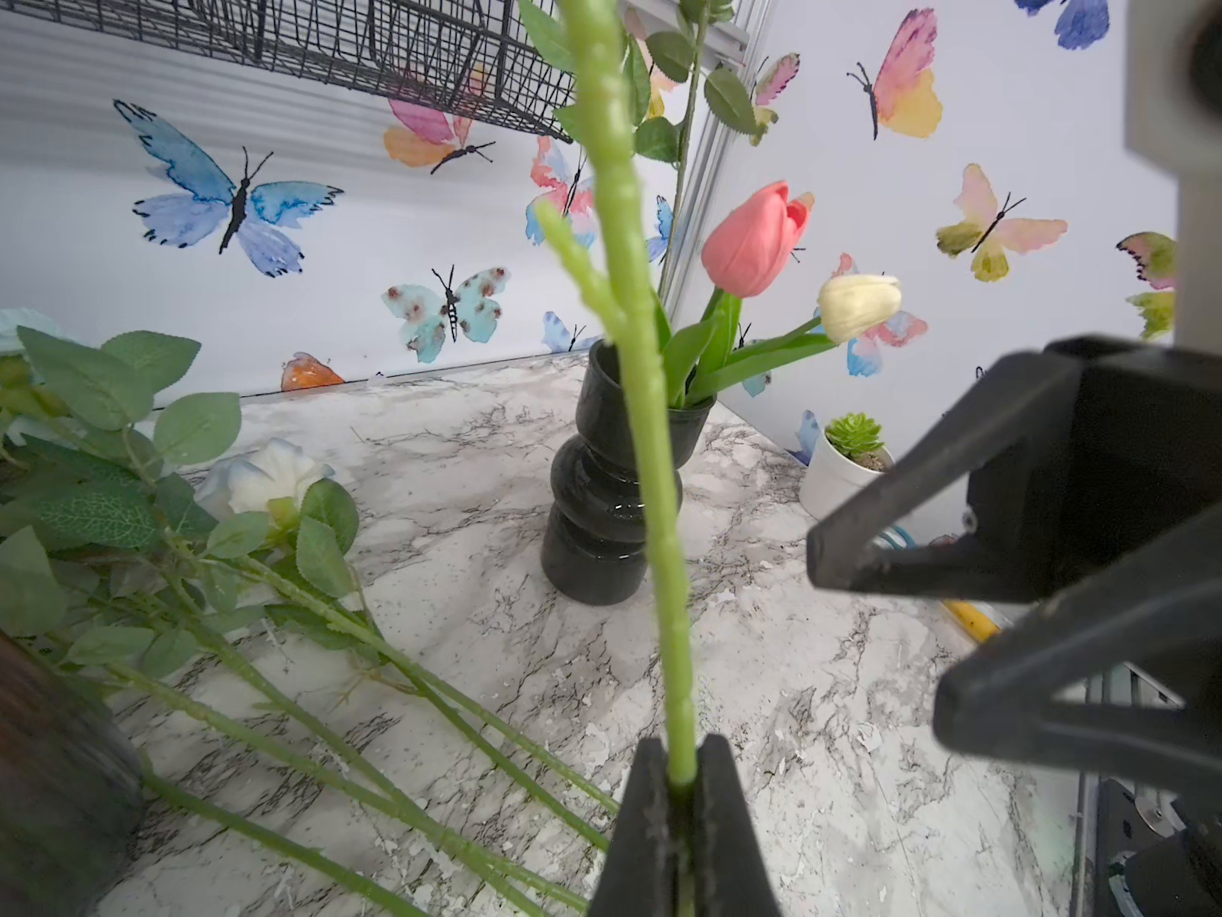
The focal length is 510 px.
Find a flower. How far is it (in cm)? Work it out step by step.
Position in the image: (753, 240)
Edges: (726, 218), (789, 255)
Size in pixels = √((789 − 726)² + (255 − 218)²) = 73 px
True size ≈ 2.9 cm
Distance from the camera = focal length × true size / size in pixels = 510 × 2.9 / 73 = 20.3 cm
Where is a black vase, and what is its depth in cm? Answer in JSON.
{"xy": [595, 520], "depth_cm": 36.3}
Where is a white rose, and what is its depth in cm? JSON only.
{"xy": [274, 472], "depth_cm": 34.0}
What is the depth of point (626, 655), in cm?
39.2
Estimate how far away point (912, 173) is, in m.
0.62
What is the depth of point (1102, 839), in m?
0.40
